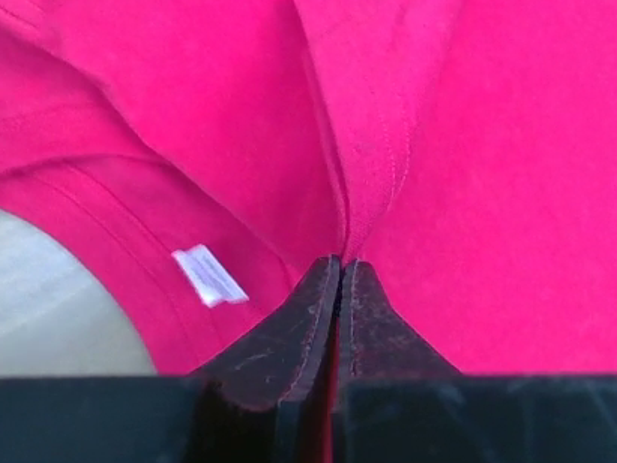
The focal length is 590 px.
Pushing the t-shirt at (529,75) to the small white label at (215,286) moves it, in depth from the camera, closer
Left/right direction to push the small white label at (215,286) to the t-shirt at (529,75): right.
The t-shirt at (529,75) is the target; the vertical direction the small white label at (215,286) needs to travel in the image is up.
